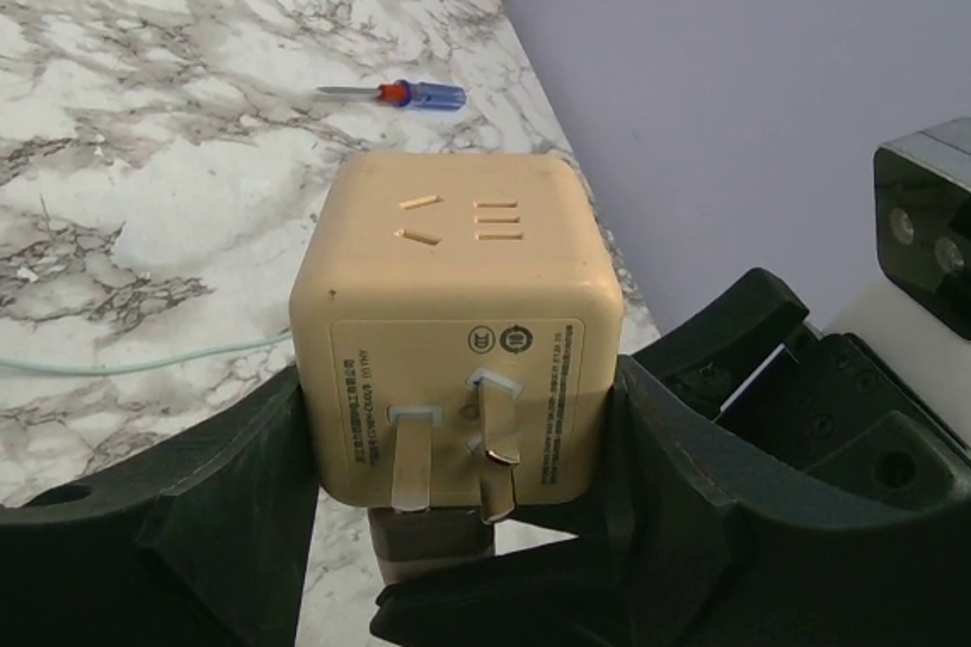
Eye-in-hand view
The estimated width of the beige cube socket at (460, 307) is five centimetres.
